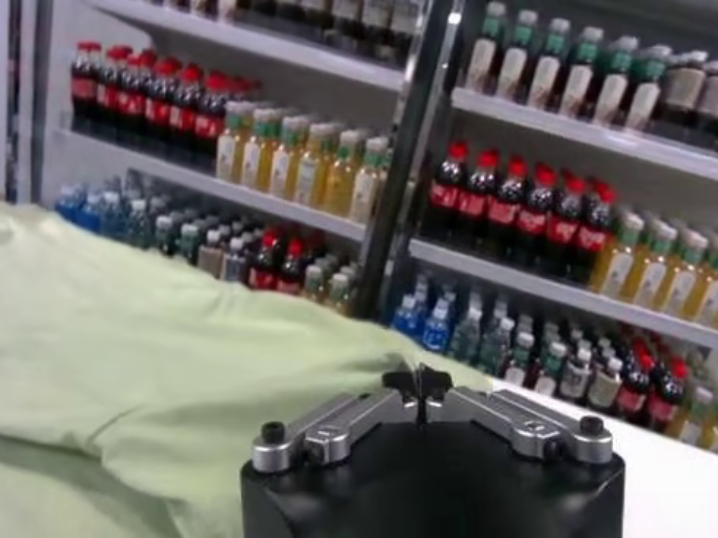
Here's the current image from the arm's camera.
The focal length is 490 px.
Operator: Camera distance of the spot at pixel <293, 51> (inches)? Roughly is fine. Answer in JSON.
Robot: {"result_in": 45}
Operator: Camera distance of the spot at pixel <6, 279> (inches)? Roughly is fine. Answer in JSON.
Robot: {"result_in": 16}
Operator: Camera distance of the spot at pixel <563, 199> (inches)? Roughly is fine. Answer in JSON.
Robot: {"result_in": 42}
Operator: Camera distance of the spot at pixel <666, 40> (inches)? Roughly is fine. Answer in JSON.
Robot: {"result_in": 46}
Operator: Camera distance of the spot at pixel <258, 222> (inches)? Roughly is fine. Answer in JSON.
Robot: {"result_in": 59}
Operator: Camera distance of the spot at pixel <167, 218> (inches)? Roughly is fine. Answer in JSON.
Robot: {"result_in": 53}
Operator: I want to know how far the spot at pixel <490, 275> is from the camera. (Unit: inches) Roughly is fine. Answer in JSON.
Robot: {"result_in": 43}
